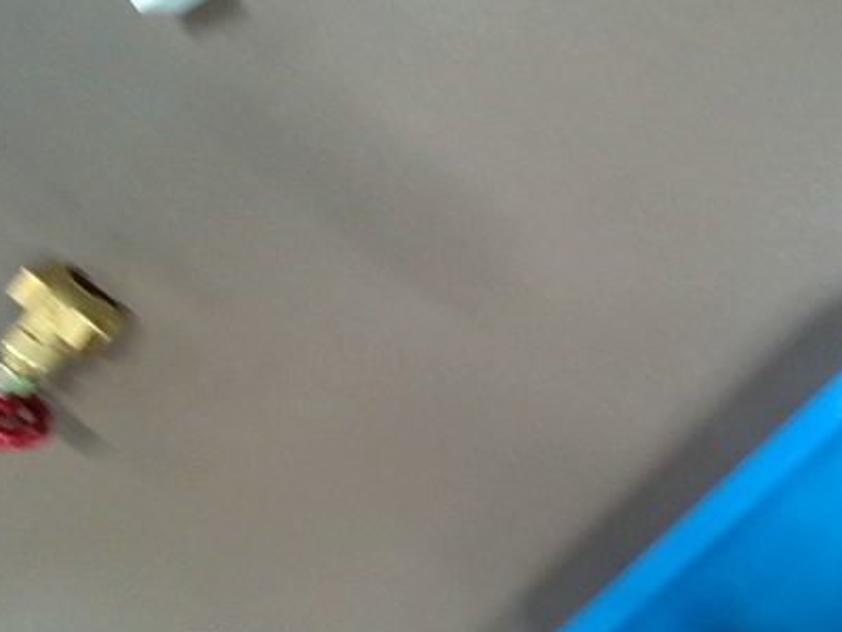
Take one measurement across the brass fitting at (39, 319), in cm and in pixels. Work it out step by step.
Physical size ≈ 3.8 cm
Edges: (13, 278), (66, 361)
Apparent size = sqrt((66 - 13)^2 + (361 - 278)^2) = 98 px
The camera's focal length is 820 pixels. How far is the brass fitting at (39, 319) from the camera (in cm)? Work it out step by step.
Distance = focal length * physical size / apparent size = 820 * 3.8 / 98 = 31.8 cm
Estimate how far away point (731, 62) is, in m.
0.289
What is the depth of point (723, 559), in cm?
34.4
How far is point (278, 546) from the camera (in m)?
0.372
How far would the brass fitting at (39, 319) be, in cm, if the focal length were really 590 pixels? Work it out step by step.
Distance = focal length * physical size / apparent size = 590 * 3.8 / 98 = 22.9 cm
